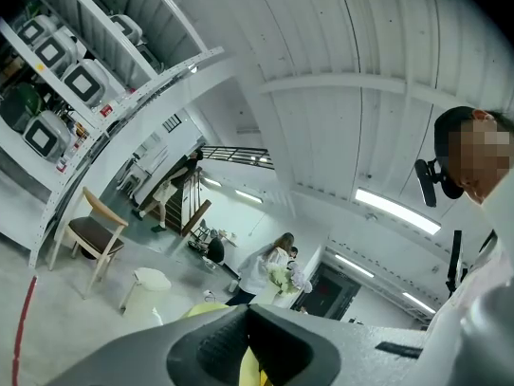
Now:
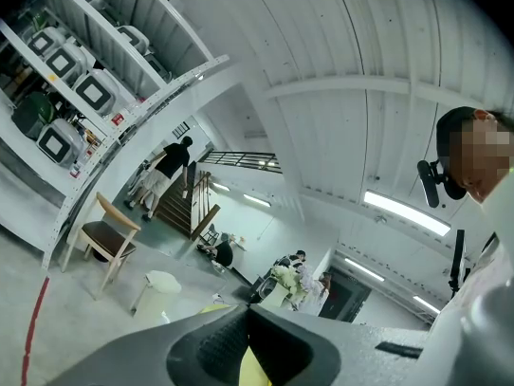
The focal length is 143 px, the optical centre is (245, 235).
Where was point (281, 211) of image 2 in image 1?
[272, 208]
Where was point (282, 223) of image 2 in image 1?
[273, 219]
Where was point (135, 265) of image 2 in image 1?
[123, 262]
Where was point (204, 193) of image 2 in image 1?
[195, 189]
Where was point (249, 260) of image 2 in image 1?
[240, 256]
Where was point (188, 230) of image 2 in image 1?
[178, 226]
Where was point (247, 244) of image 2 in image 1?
[238, 240]
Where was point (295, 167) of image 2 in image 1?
[287, 163]
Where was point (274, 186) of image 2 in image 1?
[266, 182]
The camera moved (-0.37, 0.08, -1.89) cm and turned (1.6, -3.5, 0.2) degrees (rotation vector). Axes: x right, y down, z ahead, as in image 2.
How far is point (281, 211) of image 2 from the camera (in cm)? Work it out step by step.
In image 1: (272, 208)
Lens distortion: small
Corrected for the turn = (272, 208) rotated by (-1.6, 3.5, -0.2) degrees = (281, 212)
Disparity in y = 212 - 211 = 1 px, too small to triangulate
Estimated depth: about 479.6 cm
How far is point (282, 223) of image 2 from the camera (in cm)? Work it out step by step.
In image 1: (273, 219)
Lens distortion: small
Corrected for the turn = (273, 219) rotated by (-1.6, 3.5, -0.2) degrees = (282, 223)
Disparity in x = 282 - 282 = 0 px, too small to triangulate
Estimated depth: about 458.1 cm
